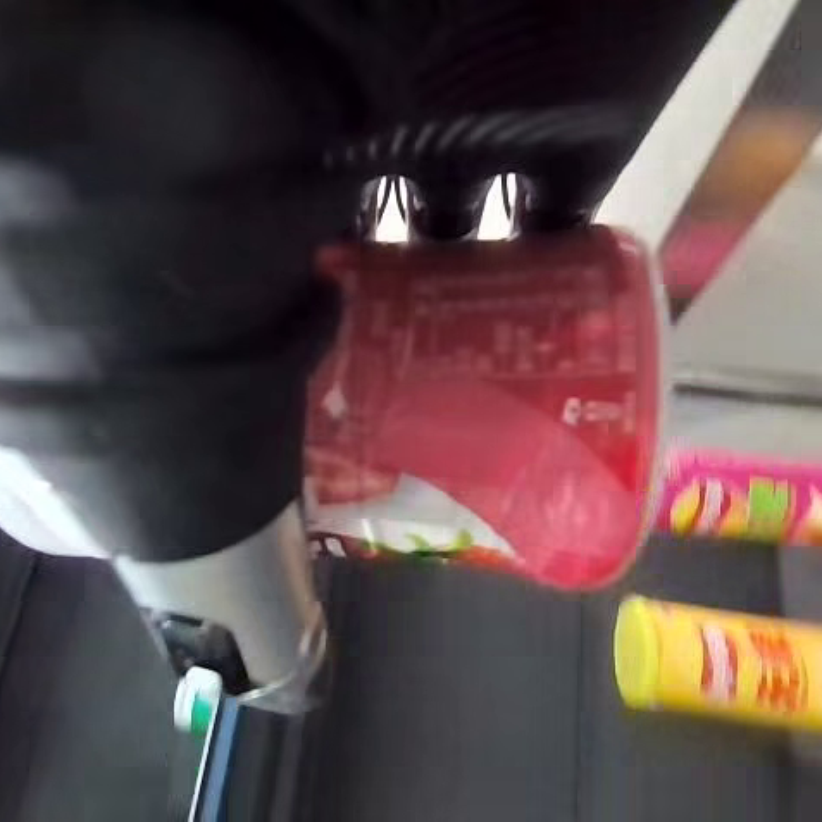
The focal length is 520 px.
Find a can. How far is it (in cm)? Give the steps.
Pixel: (691, 659)
Edges: (757, 723), (772, 619)
Size in pixels = √((772 - 757)² + (723 - 619)²) = 105 px
Physical size ≈ 6.9 cm
Depth = focal length × physical size / size in pixels = 520 × 6.9 / 105 = 34.2 cm
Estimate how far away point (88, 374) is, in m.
0.053
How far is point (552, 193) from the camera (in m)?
0.088
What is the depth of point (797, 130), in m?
0.184
